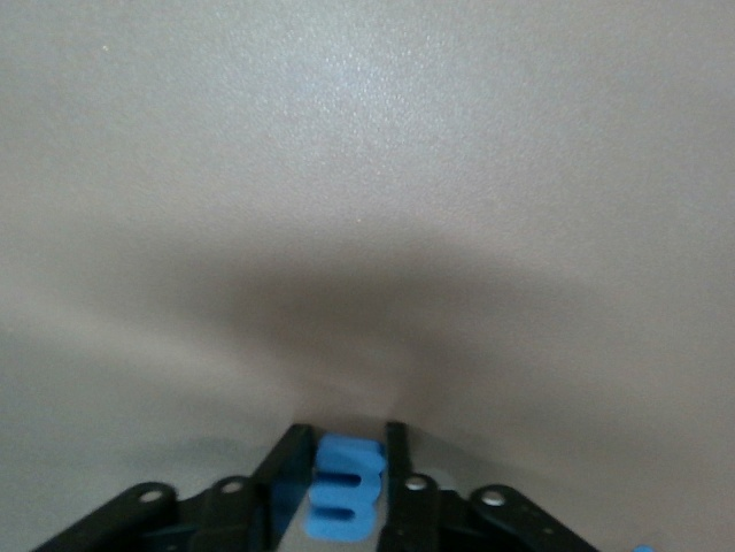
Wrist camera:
Question: Guess how far the point at 217,60 is from the lens.
1. 0.39 metres
2. 0.67 metres
3. 0.22 metres
4. 0.13 metres
Answer: 4. 0.13 metres

Question: Guess how far the point at 101,23 is from the lens.
1. 0.06 metres
2. 0.12 metres
3. 0.03 metres
Answer: 2. 0.12 metres

Question: Guess how far the point at 381,330 is from the lens.
1. 0.51 metres
2. 0.15 metres
3. 0.94 metres
4. 0.27 metres
Answer: 2. 0.15 metres

Question: Guess how far the point at 701,94 is from the lens.
1. 0.13 metres
2. 0.24 metres
Answer: 1. 0.13 metres

Question: Guess how far the point at 78,375 is from the lens.
1. 0.09 metres
2. 0.04 metres
3. 0.15 metres
4. 0.06 metres
Answer: 3. 0.15 metres

Question: Guess how far the point at 479,382 is from the lens.
1. 0.15 metres
2. 0.22 metres
Answer: 1. 0.15 metres

Question: Compute the depth of the point at 23,163 in camera coordinates.
1. 0.06 metres
2. 0.13 metres
Answer: 2. 0.13 metres

Question: What's the straight distance from the point at 701,94 over to the point at 479,382?
1. 0.03 metres
2. 0.05 metres
3. 0.11 metres
Answer: 3. 0.11 metres

